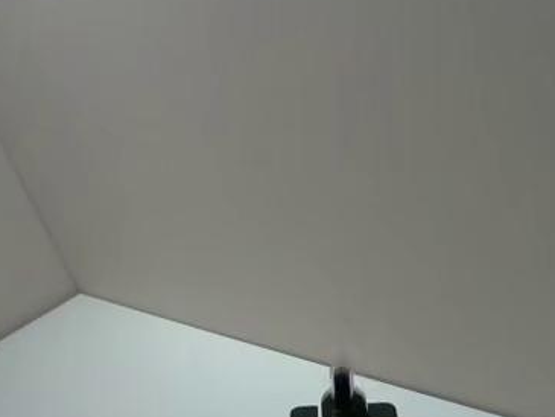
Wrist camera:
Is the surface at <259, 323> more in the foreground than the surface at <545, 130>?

no

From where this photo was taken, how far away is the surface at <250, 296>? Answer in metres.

It's 0.597 m away.

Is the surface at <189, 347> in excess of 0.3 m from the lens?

yes

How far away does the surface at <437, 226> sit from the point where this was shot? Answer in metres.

Roughly 0.392 m from the viewpoint.

